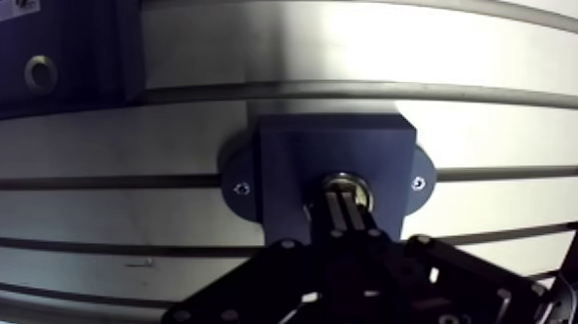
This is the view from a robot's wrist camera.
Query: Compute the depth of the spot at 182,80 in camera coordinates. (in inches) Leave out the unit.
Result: 7.1
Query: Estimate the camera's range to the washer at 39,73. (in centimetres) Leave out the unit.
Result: 16.4
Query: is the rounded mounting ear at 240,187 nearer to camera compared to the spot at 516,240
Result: yes
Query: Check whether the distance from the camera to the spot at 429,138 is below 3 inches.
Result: no
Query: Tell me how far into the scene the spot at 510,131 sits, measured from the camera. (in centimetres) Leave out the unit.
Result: 20.0
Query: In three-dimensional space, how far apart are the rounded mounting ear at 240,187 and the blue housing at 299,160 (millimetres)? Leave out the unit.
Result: 41
